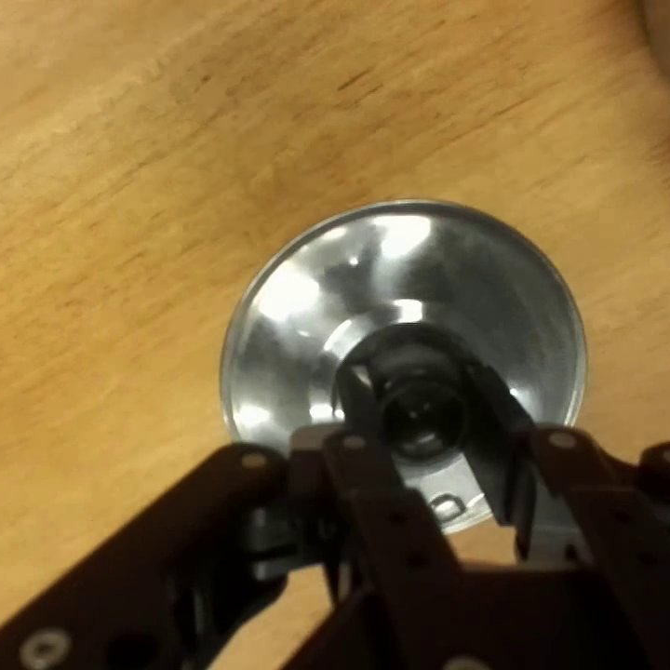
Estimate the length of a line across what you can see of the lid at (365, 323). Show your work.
True size ~ 9.1 cm
Opposite edges: (226, 337), (574, 303)
Size in the image = sqrt((574 - 226)**2 + (337 - 303)**2) = 350 px
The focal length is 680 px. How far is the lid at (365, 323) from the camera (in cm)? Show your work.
Depth = focal length * true size / size in the image = 680 * 9.1 / 350 = 17.7 cm
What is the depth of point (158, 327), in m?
0.252
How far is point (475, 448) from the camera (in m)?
0.164
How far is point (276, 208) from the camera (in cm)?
23.7
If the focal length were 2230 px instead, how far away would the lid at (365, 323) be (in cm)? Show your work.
Depth = focal length * true size / size in the image = 2230 * 9.1 / 350 = 58.0 cm
